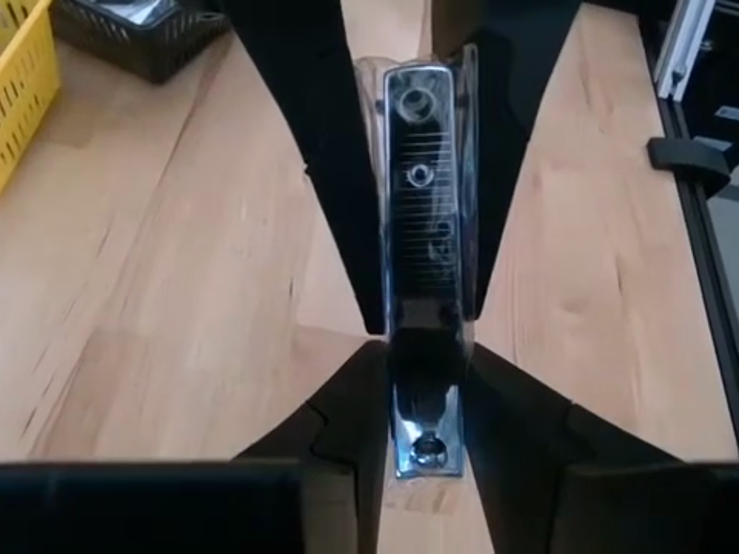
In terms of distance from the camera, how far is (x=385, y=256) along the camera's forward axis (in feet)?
0.291

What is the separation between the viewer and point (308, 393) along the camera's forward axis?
237mm

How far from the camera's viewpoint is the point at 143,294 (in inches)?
9.83

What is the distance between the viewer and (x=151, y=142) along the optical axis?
0.971 ft

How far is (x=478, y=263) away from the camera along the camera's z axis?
0.091m

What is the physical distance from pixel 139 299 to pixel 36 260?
56mm

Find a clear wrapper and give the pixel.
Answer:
(421,183)

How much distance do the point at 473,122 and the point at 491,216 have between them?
0.054 feet

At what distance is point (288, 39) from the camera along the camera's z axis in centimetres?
7.6

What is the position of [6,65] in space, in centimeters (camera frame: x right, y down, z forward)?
(-17.1, -10.0, 23.8)

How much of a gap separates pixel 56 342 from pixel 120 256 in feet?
0.169

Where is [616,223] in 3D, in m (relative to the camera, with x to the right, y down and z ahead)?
(0.160, -0.034, 0.318)

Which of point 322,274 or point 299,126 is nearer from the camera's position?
point 299,126

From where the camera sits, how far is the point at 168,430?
0.221 metres

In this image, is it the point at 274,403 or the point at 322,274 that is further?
the point at 322,274

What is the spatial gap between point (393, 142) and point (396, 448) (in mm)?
58

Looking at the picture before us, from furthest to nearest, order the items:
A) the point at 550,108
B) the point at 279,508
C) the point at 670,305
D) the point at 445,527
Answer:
the point at 550,108 → the point at 670,305 → the point at 445,527 → the point at 279,508

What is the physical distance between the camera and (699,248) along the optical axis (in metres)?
0.317
